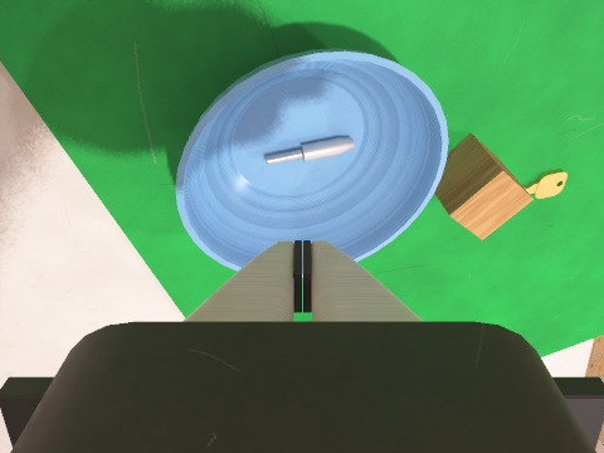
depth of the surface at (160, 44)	22 centimetres
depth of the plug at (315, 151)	26 centimetres
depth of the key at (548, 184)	34 centimetres
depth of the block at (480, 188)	28 centimetres
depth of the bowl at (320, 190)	29 centimetres
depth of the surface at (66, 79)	22 centimetres
